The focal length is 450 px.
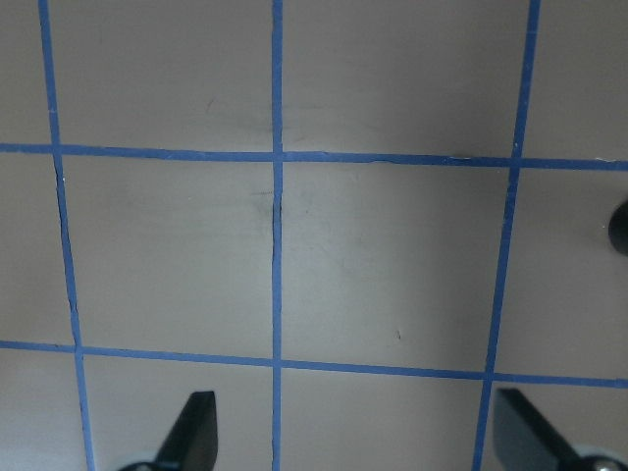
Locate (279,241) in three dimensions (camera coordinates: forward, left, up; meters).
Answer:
(0.492, 0.043, -0.008)

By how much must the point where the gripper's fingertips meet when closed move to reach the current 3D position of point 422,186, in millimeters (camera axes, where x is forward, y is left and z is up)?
(307, -95, 108)

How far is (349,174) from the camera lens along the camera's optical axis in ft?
1.540

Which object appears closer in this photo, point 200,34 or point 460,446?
point 200,34

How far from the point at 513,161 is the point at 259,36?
28.1 centimetres

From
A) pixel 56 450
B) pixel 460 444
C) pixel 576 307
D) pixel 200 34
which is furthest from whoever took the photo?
pixel 56 450

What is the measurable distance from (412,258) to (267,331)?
0.183 meters

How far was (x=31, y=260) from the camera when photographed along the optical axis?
1.704 ft

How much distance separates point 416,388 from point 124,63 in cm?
47.1

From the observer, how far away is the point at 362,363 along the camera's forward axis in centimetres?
51.8

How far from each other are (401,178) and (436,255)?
9.1cm

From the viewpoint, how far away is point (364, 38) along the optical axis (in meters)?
0.438

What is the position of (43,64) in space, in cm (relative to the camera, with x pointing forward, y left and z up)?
(46.7, 28.4, 17.6)

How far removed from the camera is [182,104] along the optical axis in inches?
18.34

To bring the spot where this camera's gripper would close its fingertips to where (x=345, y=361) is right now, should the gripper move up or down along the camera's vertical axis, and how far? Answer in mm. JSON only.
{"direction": "down", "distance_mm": 87}

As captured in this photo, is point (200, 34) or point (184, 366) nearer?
point (200, 34)

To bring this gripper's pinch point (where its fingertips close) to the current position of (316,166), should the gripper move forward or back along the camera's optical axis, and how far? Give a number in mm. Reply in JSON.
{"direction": "forward", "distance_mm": 310}

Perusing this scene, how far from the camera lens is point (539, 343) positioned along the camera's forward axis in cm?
49.6

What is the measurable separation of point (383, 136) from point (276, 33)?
0.476 feet

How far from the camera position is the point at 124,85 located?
1.530 feet

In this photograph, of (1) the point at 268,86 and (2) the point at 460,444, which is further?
(2) the point at 460,444

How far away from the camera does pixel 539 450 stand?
11.5cm

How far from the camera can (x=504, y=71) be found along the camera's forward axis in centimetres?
43.5

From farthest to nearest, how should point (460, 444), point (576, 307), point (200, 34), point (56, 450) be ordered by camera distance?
point (56, 450), point (460, 444), point (576, 307), point (200, 34)

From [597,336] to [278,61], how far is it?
44.4 centimetres

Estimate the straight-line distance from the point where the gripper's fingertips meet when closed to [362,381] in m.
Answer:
0.381

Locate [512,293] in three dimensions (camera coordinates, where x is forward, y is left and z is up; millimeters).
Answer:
(486, -208, -63)
